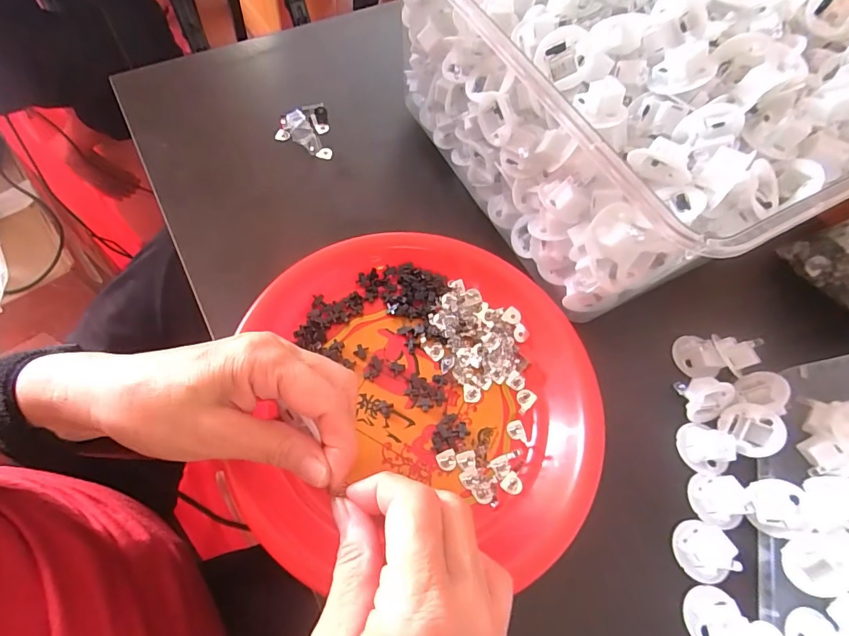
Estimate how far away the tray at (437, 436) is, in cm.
29.0
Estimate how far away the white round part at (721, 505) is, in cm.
27.2
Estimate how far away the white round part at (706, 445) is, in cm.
28.3
